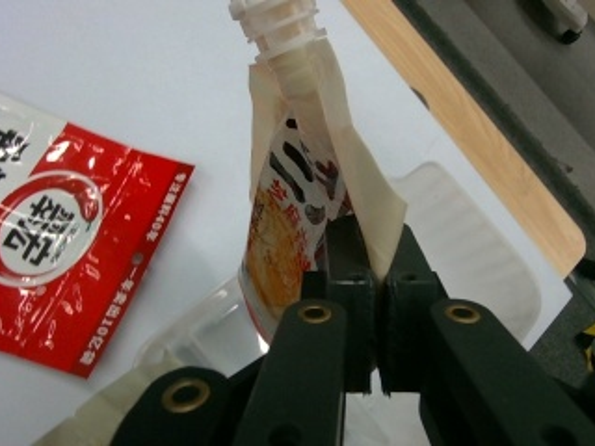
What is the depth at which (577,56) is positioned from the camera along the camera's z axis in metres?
1.513

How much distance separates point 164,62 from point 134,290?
19.8 cm

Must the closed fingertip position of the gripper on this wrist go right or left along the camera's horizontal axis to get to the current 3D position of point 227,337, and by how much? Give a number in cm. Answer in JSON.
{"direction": "left", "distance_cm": 6.6}

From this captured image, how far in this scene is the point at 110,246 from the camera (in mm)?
285

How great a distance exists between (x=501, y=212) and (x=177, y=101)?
0.318 metres

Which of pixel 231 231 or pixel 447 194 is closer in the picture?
pixel 447 194

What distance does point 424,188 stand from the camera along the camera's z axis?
0.948ft

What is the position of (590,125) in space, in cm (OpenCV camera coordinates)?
(107.5, -35.9, 139.5)

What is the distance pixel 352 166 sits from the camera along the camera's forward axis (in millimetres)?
88

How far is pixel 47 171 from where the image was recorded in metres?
0.296

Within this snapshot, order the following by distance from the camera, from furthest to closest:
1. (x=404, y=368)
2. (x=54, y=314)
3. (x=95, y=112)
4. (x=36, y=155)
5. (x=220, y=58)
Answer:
(x=220, y=58) > (x=95, y=112) > (x=36, y=155) > (x=54, y=314) > (x=404, y=368)

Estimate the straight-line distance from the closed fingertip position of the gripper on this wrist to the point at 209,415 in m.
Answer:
0.068

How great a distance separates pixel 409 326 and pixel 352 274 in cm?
1.5

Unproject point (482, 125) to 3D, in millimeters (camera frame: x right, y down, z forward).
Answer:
(212, -112, 447)

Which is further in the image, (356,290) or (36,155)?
(36,155)

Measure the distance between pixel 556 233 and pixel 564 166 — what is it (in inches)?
42.82

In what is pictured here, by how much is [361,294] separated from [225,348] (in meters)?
0.226

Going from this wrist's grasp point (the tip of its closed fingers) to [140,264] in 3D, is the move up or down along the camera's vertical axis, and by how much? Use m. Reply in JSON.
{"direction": "down", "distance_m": 0.022}

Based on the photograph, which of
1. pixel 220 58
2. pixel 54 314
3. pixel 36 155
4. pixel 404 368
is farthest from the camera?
pixel 220 58

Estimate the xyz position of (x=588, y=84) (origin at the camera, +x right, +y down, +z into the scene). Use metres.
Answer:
(1.127, -0.538, 1.471)

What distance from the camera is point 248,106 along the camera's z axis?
356 mm

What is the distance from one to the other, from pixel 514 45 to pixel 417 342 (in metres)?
1.722

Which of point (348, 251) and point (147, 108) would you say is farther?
point (147, 108)

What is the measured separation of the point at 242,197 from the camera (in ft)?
1.070

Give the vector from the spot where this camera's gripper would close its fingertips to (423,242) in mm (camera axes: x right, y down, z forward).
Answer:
(85, 10, 211)

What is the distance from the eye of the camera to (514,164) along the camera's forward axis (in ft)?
1.440

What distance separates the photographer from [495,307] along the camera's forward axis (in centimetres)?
29.0
